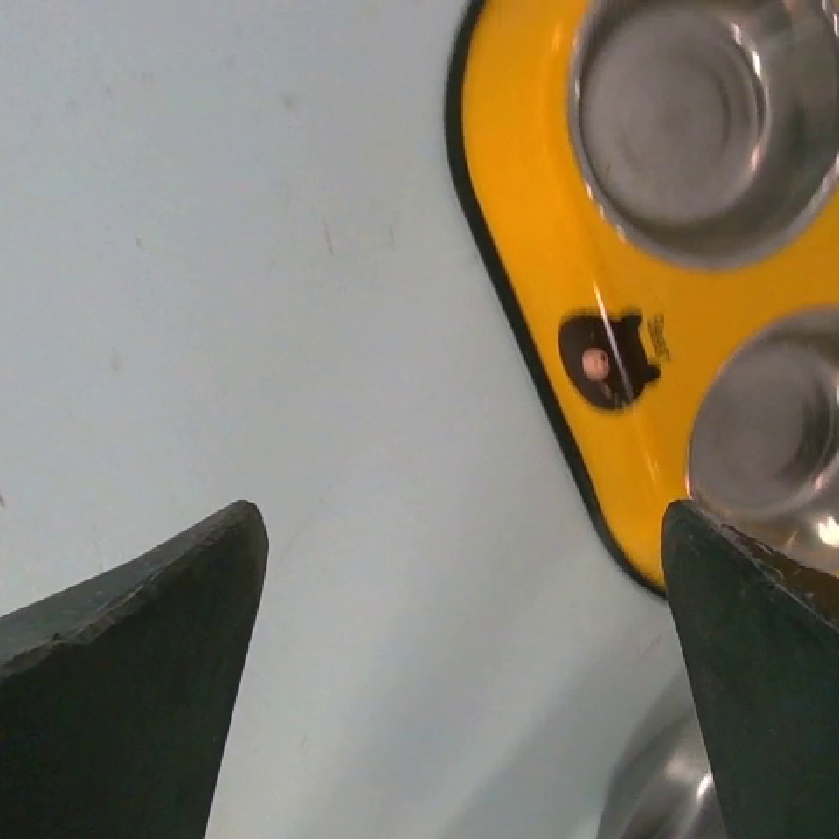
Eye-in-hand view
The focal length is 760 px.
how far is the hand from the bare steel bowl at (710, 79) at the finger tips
Roughly 11.9 in.
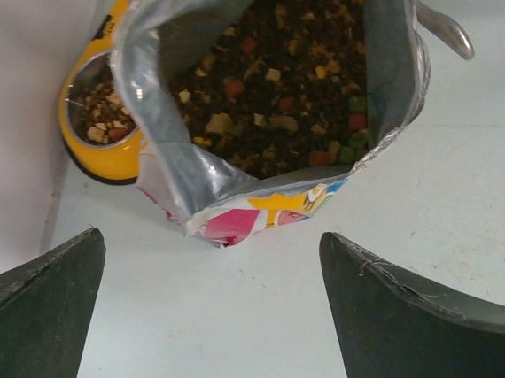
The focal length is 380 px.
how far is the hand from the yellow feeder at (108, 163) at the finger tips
Roughly 15.1 in.
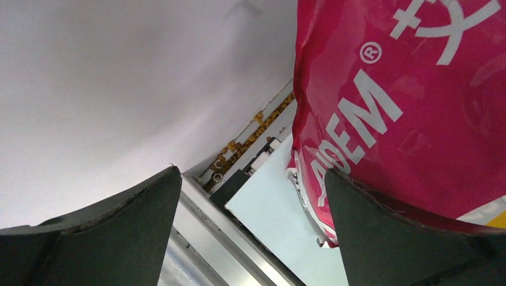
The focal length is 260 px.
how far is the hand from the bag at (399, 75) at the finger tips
Roughly 3.6 in.
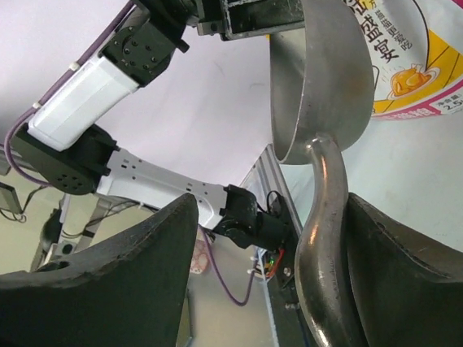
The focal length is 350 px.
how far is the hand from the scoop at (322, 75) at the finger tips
Roughly 2.2 in.
